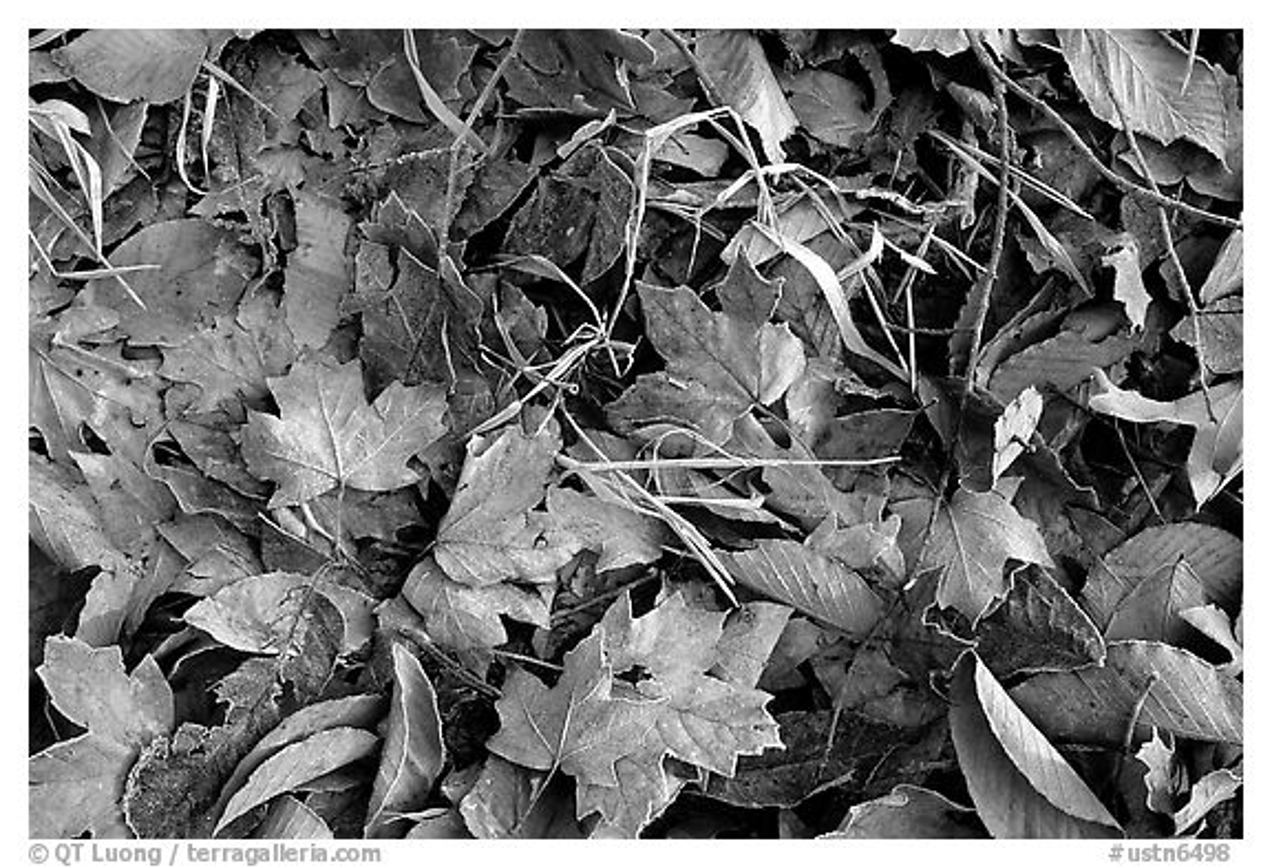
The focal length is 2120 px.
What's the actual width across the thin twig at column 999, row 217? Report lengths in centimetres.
0.5 cm
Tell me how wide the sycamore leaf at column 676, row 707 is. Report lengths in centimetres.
12.3 cm
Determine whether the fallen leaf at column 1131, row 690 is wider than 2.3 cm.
yes
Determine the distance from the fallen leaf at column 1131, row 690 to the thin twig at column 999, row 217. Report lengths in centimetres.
26.5 cm
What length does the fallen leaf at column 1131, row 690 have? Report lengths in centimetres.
12.1 cm
